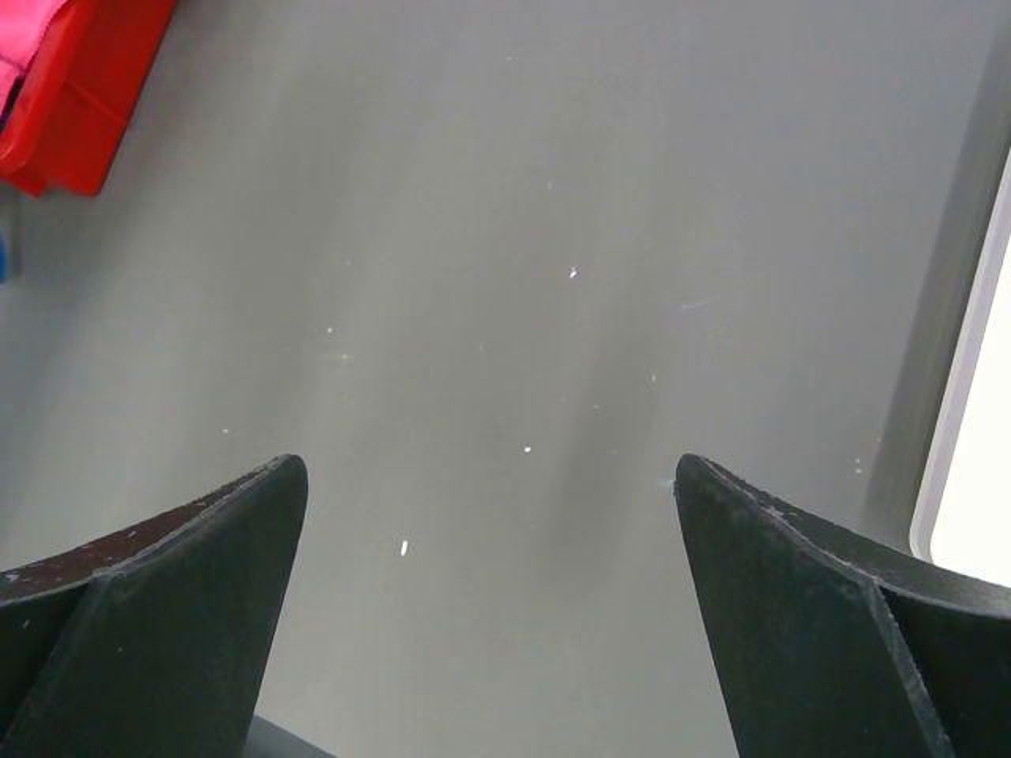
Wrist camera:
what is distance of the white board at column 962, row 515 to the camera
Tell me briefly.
The camera is 27.5 cm from the white board at column 962, row 515.

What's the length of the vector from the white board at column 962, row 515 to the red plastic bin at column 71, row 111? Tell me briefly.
It's about 57.2 cm.

